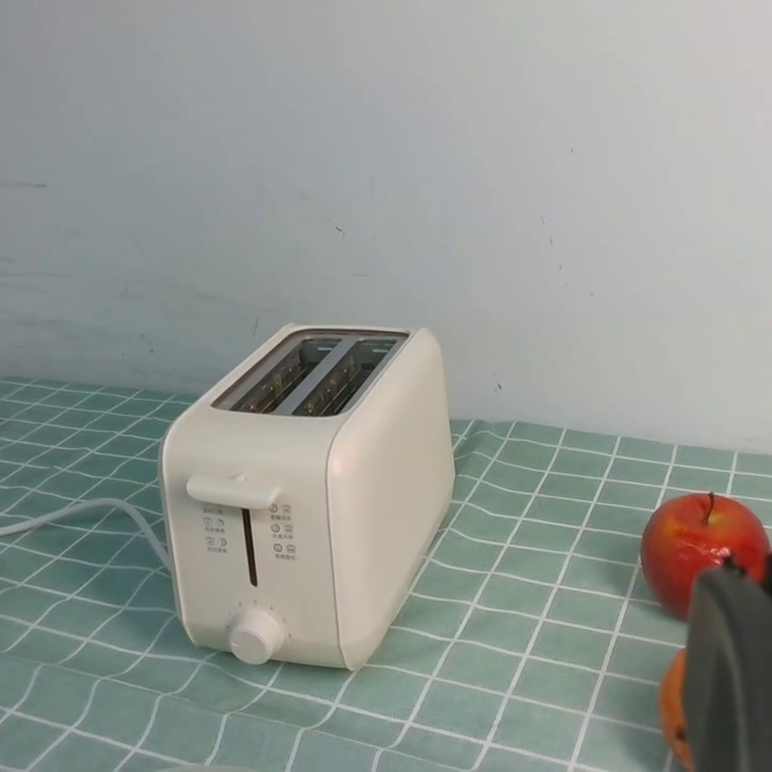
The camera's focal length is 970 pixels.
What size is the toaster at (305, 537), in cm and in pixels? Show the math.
Real size: about 24.3 cm
Opposite edges: (303, 664), (309, 326)
Size in the image = sqrt((309 - 303)^2 + (664 - 326)^2) = 338 px
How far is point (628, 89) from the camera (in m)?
0.778
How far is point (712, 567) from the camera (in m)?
0.608
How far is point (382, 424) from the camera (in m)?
0.604
